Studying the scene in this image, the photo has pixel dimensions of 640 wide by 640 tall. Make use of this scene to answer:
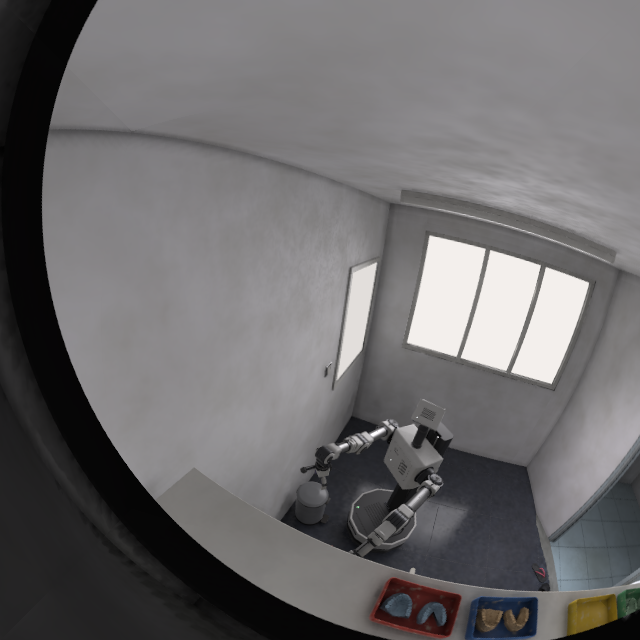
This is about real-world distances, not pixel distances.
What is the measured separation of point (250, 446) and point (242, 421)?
203mm

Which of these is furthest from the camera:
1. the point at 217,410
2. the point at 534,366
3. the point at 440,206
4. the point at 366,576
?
the point at 534,366

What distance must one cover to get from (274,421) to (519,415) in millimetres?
2659

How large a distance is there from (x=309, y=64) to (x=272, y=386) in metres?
1.214

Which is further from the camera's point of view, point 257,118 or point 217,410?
point 217,410

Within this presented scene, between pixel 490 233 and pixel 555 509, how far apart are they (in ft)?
9.174

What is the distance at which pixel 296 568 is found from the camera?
49.1 cm

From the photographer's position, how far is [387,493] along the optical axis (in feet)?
6.648

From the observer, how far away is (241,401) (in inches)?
41.09

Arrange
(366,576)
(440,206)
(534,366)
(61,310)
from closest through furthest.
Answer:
1. (61,310)
2. (366,576)
3. (440,206)
4. (534,366)

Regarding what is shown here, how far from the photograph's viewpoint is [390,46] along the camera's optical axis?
152 mm

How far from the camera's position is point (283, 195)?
94.0 cm

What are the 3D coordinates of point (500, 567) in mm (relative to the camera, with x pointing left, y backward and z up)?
(-1572, -1361, -2155)

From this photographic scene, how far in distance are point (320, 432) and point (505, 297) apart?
6.920ft

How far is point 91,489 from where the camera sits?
0.528 metres

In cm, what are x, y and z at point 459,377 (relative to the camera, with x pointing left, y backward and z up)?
(-143.9, -259.0, -59.3)

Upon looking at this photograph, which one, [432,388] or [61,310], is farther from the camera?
[432,388]

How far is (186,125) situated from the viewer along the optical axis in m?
0.403

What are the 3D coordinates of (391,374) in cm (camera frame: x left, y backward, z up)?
(-77.9, -293.2, -59.4)

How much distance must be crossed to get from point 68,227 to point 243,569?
0.832 m

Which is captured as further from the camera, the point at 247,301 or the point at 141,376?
the point at 247,301

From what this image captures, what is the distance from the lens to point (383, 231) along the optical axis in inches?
94.73

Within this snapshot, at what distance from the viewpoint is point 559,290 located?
1949mm
